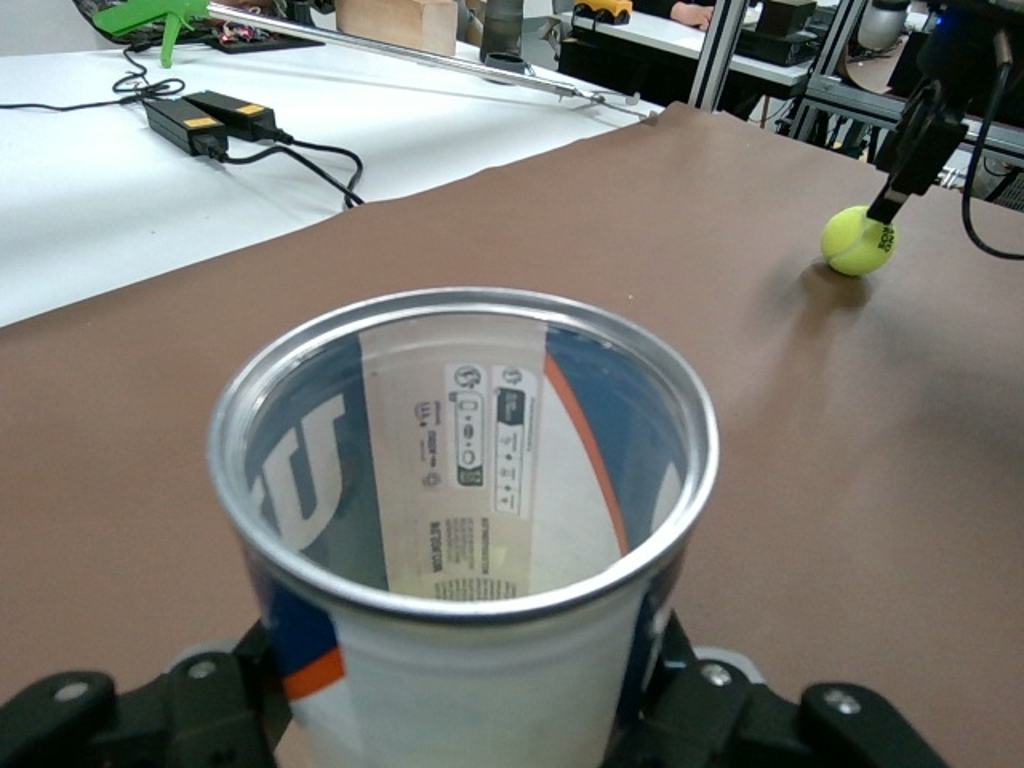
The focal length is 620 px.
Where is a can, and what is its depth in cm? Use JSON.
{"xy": [464, 476], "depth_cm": 17.5}
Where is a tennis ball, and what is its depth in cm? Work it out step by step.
Position in the image: (858, 244)
Edges: (827, 222), (884, 262)
Apparent size = √((884 − 827)² + (262 − 222)²) = 70 px
True size ≈ 6.6 cm
Distance = focal length × true size / apparent size = 620 × 6.6 / 70 = 58.5 cm
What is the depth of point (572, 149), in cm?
83.2
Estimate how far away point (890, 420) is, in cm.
45.6
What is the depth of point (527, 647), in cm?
9.2
